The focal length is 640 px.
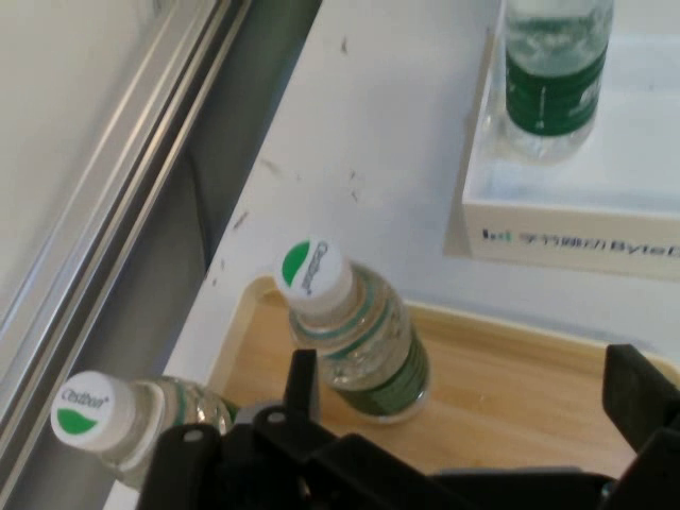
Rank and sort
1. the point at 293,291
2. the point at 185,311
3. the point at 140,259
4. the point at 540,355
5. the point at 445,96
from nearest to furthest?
the point at 293,291 < the point at 540,355 < the point at 445,96 < the point at 140,259 < the point at 185,311

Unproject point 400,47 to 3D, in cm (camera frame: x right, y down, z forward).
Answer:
(5.2, -18.1, 56.3)

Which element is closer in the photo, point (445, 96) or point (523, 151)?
point (523, 151)

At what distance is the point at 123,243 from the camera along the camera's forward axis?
621mm

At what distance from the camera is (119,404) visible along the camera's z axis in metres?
0.281

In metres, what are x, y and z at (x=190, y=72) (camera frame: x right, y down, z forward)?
(-0.153, -0.186, 0.661)

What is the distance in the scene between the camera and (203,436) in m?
0.122

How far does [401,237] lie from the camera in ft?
1.598

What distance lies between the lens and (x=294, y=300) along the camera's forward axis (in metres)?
0.273

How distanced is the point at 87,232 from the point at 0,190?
0.081 meters

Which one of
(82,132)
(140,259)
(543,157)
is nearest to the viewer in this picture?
(543,157)

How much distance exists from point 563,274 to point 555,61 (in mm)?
143

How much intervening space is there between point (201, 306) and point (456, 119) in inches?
9.97

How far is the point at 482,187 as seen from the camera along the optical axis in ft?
1.493

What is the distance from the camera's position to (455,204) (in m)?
0.485

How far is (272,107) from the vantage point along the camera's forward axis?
971 mm

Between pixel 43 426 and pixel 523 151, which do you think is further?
pixel 43 426

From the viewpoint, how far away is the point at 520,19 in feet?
1.218

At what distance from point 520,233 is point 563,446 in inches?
5.26

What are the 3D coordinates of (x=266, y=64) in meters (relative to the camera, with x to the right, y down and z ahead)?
(-0.106, -0.270, 0.914)

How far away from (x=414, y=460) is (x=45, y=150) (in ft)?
1.466

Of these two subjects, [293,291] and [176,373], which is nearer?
[293,291]
